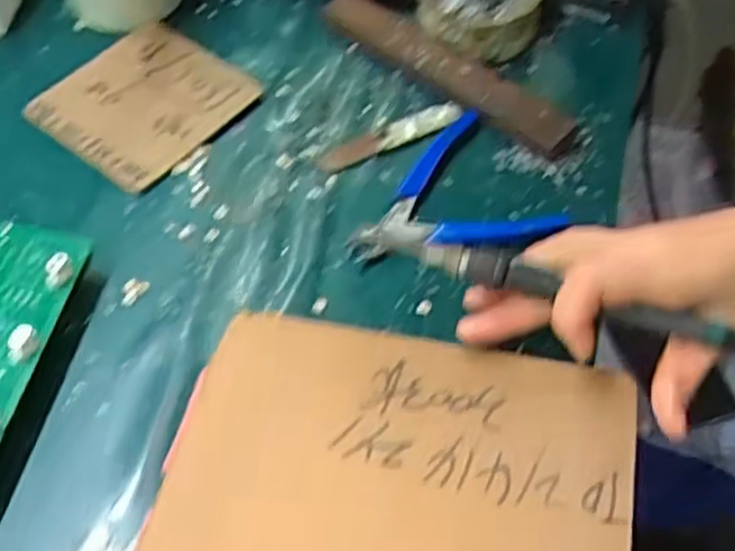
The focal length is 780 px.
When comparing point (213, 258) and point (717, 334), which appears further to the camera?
point (213, 258)

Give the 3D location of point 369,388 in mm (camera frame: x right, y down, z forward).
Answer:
(1, 57, 390)

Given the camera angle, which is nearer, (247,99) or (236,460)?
(236,460)

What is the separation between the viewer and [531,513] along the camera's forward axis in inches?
13.82

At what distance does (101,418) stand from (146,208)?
14.2 centimetres

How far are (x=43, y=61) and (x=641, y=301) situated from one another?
449 millimetres

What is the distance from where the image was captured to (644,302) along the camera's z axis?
35.7cm

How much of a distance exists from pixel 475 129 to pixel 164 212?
0.200 meters

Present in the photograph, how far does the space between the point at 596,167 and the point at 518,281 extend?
0.509 feet

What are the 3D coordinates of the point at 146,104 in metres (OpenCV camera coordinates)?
(-0.152, -0.117, 0.544)

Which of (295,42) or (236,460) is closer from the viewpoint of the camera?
(236,460)

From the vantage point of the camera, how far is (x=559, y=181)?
493 mm

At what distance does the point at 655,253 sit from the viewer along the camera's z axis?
0.368 m

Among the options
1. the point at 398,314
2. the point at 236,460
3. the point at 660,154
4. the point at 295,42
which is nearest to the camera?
the point at 236,460

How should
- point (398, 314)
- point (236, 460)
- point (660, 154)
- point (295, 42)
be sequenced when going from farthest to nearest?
1. point (660, 154)
2. point (295, 42)
3. point (398, 314)
4. point (236, 460)

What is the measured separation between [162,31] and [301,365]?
0.981 feet

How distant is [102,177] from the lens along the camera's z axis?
497mm

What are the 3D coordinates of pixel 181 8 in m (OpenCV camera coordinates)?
(-0.136, -0.194, 0.580)

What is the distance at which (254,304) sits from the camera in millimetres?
442

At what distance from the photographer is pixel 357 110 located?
1.734 ft

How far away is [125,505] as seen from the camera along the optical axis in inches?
14.70

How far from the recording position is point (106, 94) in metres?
0.542

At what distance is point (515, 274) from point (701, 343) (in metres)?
0.092
